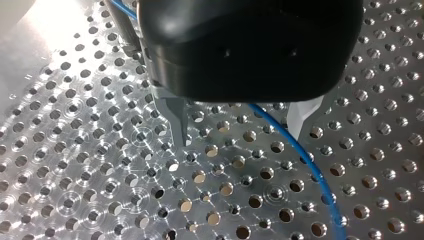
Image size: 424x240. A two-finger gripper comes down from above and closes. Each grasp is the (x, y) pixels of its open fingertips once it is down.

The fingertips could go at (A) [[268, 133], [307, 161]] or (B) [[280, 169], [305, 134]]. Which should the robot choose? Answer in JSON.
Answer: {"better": "B", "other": "too_narrow"}

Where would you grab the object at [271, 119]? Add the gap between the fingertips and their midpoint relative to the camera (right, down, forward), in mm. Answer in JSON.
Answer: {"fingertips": [[281, 171], [313, 139]], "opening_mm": 30, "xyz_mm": [52, 16, 193]}

